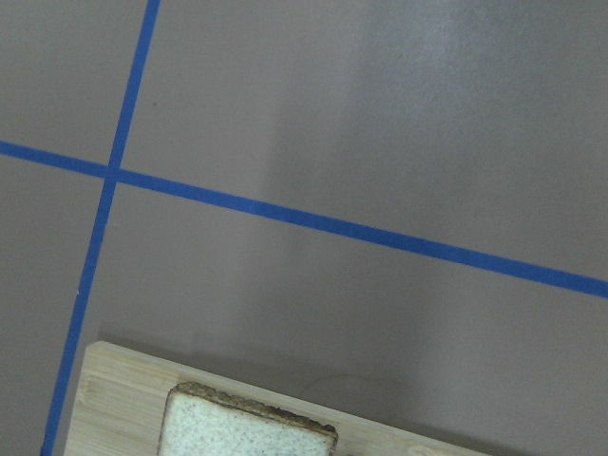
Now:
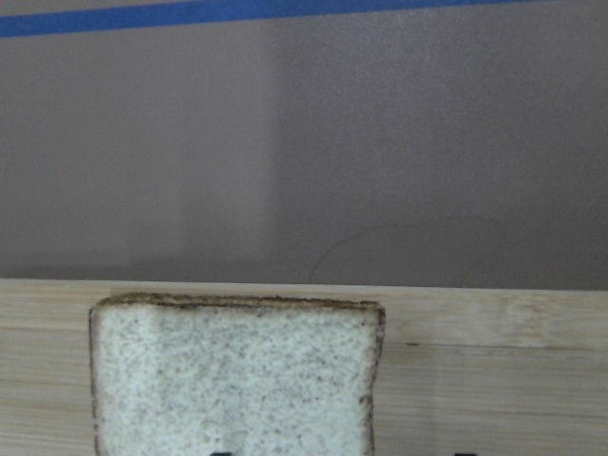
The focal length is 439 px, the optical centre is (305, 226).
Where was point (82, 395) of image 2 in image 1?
[147, 434]
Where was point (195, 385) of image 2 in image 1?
[220, 450]
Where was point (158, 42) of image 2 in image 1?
[238, 219]
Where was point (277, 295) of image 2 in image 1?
[278, 407]
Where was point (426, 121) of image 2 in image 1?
[391, 318]
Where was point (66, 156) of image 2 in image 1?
[163, 274]
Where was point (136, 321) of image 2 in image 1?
[194, 405]
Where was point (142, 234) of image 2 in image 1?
[202, 337]
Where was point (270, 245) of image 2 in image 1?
[280, 367]
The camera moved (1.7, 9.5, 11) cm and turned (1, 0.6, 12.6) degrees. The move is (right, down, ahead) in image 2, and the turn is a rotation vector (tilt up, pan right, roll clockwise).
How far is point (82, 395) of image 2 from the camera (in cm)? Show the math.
Match in image 1: (147, 434)
Lens distortion: small
Without the rotation = (147, 434) rotated by (-1, -0.6, -12.6) degrees = (191, 475)
Parallax in x = 191 − 82 = 109 px
Pixels from centre = 191 − 305 = -114 px
Depth = (focal length × move right − pixels from centre × move ahead) / parallax = (439 × 1.7 − (-114) × 11) / 109 = (746.3 − (-1254)) / 109 = 2000.3 / 109 = 18.4 cm
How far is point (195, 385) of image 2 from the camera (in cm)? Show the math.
Match in image 1: (220, 450)
Lens distortion: small
Without the rotation = (220, 450) rotated by (-1, -0.6, -12.6) degrees = (267, 474)
Parallax in y = 474 − 385 = 89 px
Pixels from centre = 474 − 226 = 248 px
Depth = (focal length × move down − pixels from centre × move ahead) / parallax = (439 × 9.5 − 248 × 11) / 89 = (4170.5 − 2728) / 89 = 1442.5 / 89 = 16.2 cm
